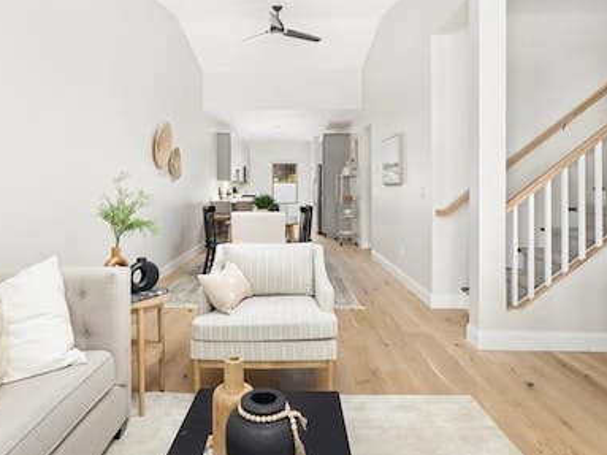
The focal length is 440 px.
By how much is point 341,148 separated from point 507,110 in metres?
5.63

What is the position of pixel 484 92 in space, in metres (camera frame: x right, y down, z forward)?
(1.31, -0.99, 3.17)

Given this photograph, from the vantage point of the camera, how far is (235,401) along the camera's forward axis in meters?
1.21

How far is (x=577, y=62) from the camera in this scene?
3.86m

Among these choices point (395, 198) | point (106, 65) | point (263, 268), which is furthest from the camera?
point (395, 198)

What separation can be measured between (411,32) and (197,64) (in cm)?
357

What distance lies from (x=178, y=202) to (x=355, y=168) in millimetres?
3872

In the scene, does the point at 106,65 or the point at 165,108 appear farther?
the point at 165,108

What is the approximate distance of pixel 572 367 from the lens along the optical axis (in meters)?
2.93

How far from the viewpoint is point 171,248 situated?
5.58 m

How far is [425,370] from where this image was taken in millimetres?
2854

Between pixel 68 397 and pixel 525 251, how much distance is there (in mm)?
3611

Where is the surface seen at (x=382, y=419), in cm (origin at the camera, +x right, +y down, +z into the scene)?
(38, 93, 224)

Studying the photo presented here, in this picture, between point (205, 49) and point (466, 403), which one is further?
point (205, 49)

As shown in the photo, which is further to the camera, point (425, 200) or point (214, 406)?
point (425, 200)

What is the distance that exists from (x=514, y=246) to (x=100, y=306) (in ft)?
9.12

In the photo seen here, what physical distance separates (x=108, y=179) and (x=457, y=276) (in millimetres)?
3317

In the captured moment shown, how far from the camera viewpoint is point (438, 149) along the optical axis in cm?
416

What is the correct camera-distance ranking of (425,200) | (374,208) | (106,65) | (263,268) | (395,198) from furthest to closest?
(374,208)
(395,198)
(425,200)
(106,65)
(263,268)

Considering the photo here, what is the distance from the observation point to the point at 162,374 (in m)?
2.52

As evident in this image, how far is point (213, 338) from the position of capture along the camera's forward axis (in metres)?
2.33

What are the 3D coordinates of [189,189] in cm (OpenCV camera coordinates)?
(-174, -59, 645)

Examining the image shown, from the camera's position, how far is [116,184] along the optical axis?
383cm
